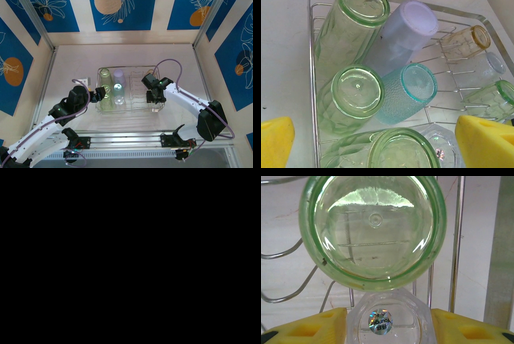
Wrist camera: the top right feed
[INFO] TCP advance needed to reach the pebbled teal cup at x=416, y=86: 0.11 metres.
[INFO] TCP-closest the ribbed green cup at x=403, y=149 or the amber cup at x=473, y=39: The ribbed green cup.
[INFO] the lilac cup at x=416, y=21 forward offset from the gripper tips along the tool axis: 0.16 metres.
[INFO] sideways offset of the lilac cup at x=416, y=21 from fingertips: Right 0.05 metres.
[INFO] TCP lateral offset to the pebbled teal cup at x=416, y=86: Right 0.05 metres.
